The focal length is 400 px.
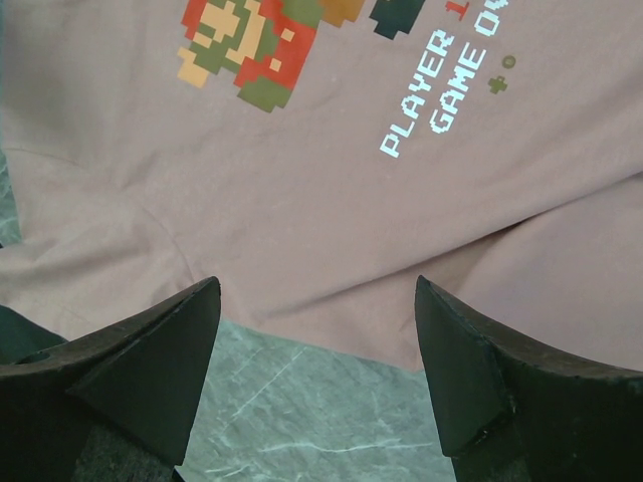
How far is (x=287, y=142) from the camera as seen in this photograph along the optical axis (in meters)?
0.268

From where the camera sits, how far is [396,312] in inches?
10.44

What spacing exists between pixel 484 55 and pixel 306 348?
0.224 meters

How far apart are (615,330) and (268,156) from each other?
244 mm

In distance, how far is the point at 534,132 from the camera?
231 mm

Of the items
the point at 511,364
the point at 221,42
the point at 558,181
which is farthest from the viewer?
the point at 221,42

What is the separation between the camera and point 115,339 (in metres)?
0.088

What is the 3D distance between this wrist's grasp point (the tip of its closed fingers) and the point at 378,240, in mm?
120

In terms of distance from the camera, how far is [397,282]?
262mm

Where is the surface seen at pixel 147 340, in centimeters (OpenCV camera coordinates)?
(-4.2, 2.4, 9.1)

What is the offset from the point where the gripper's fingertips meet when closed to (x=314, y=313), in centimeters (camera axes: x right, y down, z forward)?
(-0.5, 3.4, 13.1)

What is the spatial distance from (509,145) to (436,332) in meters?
0.164

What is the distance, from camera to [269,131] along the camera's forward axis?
27.0 centimetres

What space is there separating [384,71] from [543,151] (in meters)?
0.107

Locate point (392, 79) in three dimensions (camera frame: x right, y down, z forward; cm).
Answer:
(4.0, -10.0, 24.7)

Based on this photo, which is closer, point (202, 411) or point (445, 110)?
point (445, 110)

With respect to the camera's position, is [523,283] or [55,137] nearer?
[523,283]

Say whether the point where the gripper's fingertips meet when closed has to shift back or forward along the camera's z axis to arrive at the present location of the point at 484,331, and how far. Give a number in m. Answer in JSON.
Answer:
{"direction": "back", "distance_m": 0.057}

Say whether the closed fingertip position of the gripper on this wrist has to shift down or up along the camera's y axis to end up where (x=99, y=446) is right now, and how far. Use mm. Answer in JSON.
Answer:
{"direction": "down", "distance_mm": 21}

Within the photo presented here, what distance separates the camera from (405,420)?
0.901ft

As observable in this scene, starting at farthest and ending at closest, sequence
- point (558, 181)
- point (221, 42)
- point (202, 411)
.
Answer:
point (202, 411) > point (221, 42) > point (558, 181)

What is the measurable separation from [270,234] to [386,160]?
0.094m

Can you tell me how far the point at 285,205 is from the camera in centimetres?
27.4

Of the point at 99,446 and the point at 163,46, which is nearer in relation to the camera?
the point at 99,446

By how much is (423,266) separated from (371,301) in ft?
0.139

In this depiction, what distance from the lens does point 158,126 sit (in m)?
0.291

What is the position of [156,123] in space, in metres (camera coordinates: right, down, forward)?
(-0.128, -0.086, 0.291)
